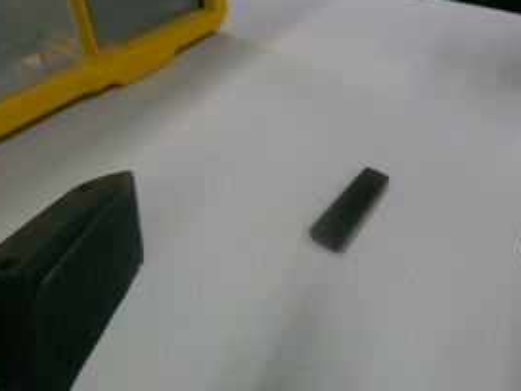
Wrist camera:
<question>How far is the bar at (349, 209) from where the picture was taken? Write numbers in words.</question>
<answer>twenty-two centimetres</answer>
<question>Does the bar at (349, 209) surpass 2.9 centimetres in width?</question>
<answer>no</answer>
